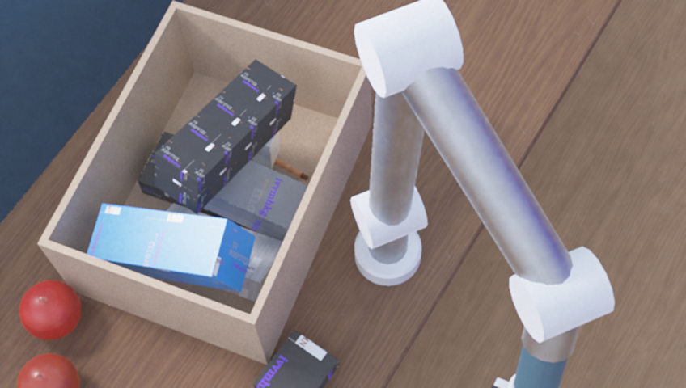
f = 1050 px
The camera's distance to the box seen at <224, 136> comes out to 1.34 meters.
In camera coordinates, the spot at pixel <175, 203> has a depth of 1.52 meters.
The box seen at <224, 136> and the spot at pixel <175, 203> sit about 0.22 meters from each other.
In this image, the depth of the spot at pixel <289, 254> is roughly 1.33 meters.
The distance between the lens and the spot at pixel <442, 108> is 0.95 meters.
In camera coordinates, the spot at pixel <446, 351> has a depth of 2.06 meters.
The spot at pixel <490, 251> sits 2.15 meters from the camera.
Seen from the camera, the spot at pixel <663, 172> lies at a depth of 2.22 meters.
